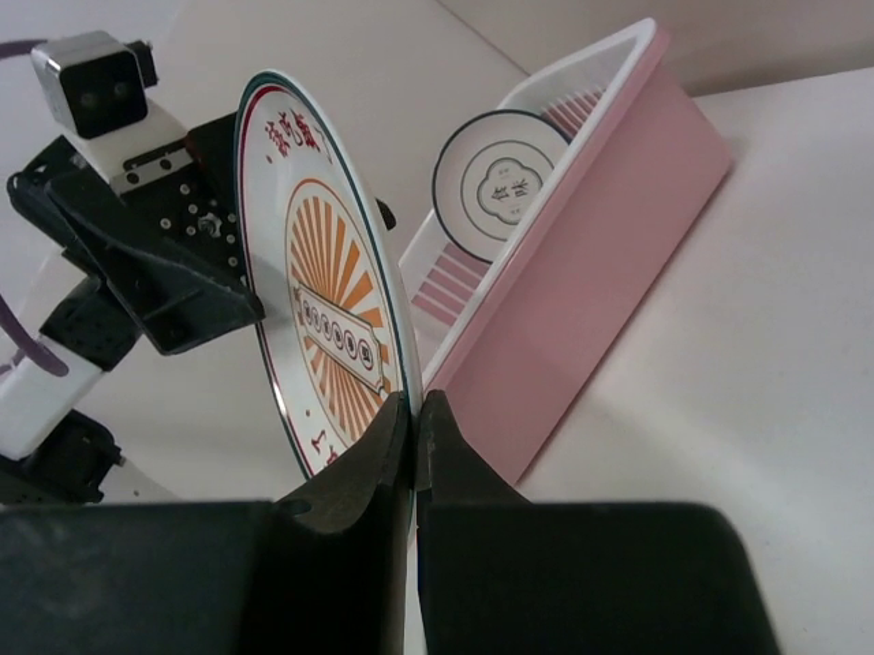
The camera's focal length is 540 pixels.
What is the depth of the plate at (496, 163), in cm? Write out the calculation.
Actual span ≈ 16.4 cm
Opposite edges: (448, 236), (528, 113)
Apparent span = √((528 - 448)² + (236 - 113)²) = 147 px
Distance = focal length × actual span / apparent span = 540 × 16.4 / 147 = 60.2 cm
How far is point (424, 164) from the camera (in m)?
0.860
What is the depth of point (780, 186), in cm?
41.6
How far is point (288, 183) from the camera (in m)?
0.212
